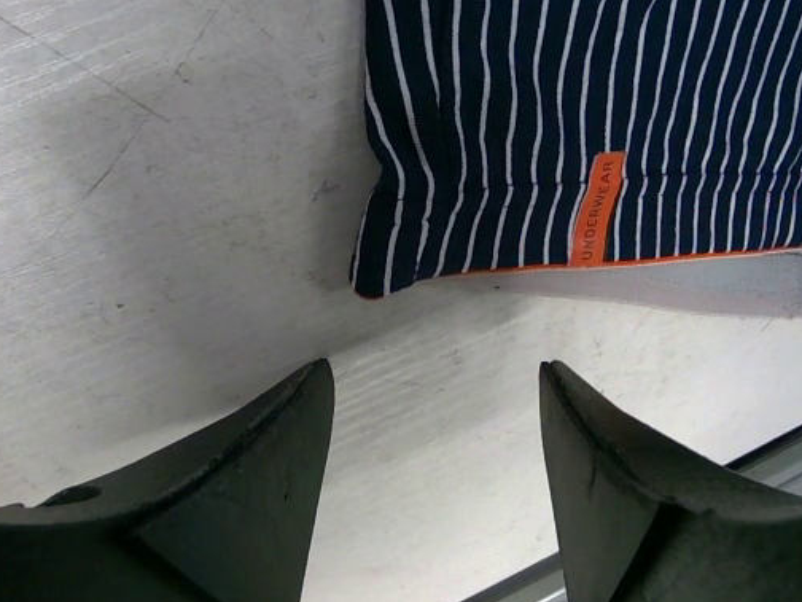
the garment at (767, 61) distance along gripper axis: 5.5 centimetres
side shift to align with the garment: right: 7.6 centimetres
